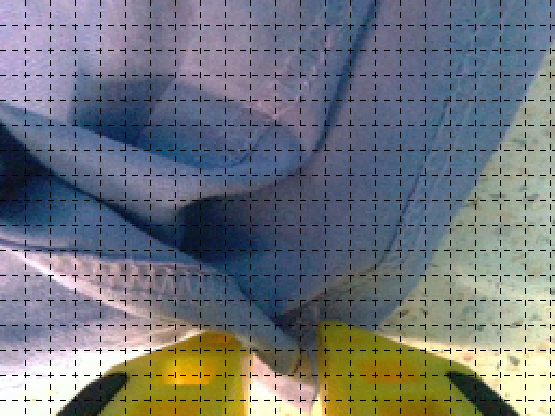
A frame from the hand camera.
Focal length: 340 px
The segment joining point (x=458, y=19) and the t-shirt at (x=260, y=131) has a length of forty-two millimetres.
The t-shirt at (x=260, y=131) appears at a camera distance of seventy-two millimetres.
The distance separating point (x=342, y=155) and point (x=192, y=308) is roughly forty-six millimetres.
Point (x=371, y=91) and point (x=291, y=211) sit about thirty-one millimetres from each other.
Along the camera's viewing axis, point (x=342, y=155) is seventy-four millimetres out.
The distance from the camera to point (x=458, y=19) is sixty-one millimetres.
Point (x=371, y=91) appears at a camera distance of sixty-eight millimetres.
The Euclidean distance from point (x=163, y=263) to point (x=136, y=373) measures twenty-one millimetres.
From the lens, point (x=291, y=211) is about seventy-nine millimetres away.
